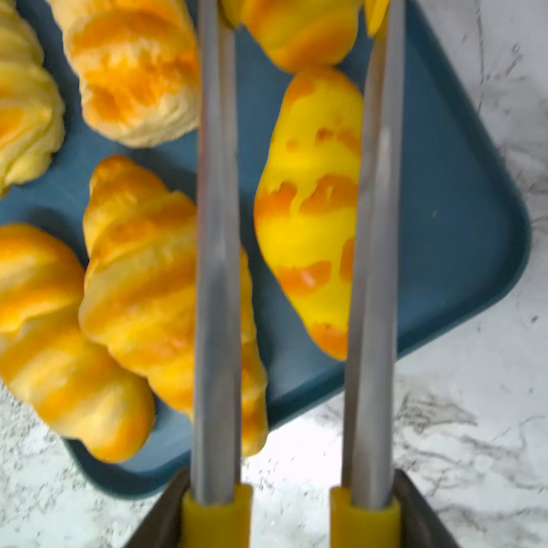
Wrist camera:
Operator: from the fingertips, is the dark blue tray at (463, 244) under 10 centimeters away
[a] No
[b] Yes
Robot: a
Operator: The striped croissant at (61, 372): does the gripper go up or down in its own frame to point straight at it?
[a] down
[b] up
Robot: a
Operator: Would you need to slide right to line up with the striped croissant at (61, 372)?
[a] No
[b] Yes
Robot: a
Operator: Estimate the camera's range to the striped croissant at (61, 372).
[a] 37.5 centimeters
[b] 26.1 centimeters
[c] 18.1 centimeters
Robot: c
